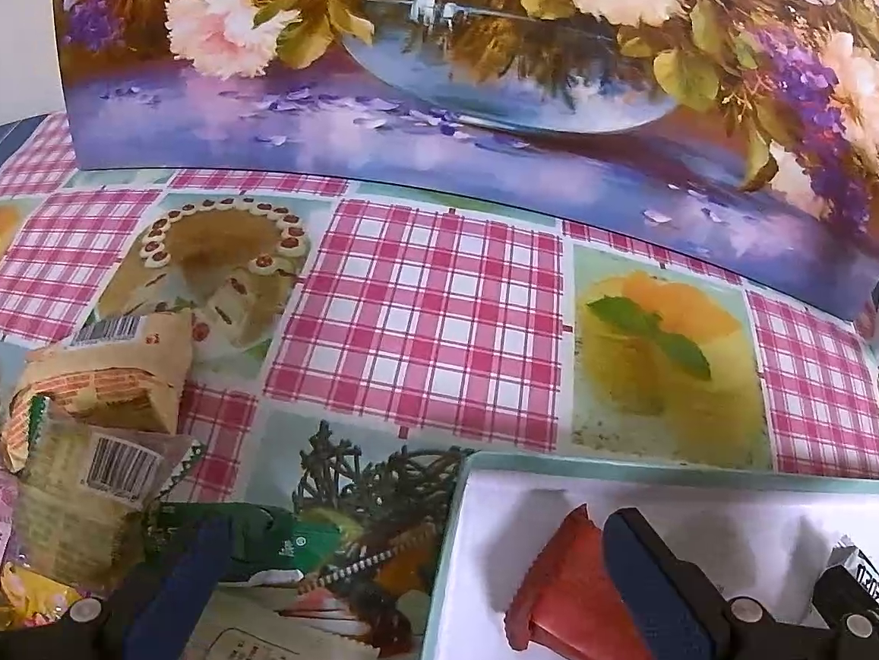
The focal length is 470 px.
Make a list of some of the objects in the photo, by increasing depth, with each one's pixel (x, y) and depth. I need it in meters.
1. clear plastic food packet: [84, 491], 0.109 m
2. green snack packet: [266, 538], 0.122 m
3. beige snack packet: [124, 372], 0.148 m

